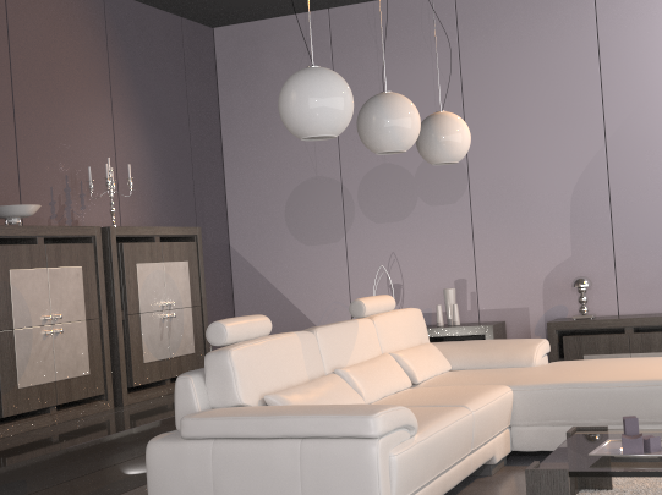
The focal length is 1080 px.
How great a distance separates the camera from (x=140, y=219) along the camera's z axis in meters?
7.51

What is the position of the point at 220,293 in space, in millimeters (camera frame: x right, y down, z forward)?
(-857, 363, 8472)

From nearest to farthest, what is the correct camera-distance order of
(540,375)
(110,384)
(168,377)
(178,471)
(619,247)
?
1. (178,471)
2. (540,375)
3. (110,384)
4. (168,377)
5. (619,247)

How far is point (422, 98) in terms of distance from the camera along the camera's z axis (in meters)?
8.00

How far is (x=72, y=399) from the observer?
19.7ft

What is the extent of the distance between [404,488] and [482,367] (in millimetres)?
2265

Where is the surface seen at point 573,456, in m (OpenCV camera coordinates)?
(0.90, 0.77, 3.97)

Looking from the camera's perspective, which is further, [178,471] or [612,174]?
[612,174]

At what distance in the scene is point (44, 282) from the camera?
231 inches

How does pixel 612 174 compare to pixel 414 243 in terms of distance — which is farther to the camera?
pixel 414 243

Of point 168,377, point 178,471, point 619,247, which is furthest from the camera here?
point 619,247

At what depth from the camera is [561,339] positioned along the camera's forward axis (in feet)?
24.1

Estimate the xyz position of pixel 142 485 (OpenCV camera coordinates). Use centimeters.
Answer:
(-95, 121, 551)

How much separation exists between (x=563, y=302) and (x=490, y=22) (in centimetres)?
208

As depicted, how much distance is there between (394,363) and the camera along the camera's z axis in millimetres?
5408

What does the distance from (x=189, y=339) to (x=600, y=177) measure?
9.94 feet

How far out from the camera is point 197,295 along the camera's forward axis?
7.33 metres

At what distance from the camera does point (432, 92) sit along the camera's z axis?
7970 mm

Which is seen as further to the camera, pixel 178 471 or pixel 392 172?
pixel 392 172

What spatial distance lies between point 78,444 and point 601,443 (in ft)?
7.88

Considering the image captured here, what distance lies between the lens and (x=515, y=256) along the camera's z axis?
7.74 metres

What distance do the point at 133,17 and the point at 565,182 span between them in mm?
3239

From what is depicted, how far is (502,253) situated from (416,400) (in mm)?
3068
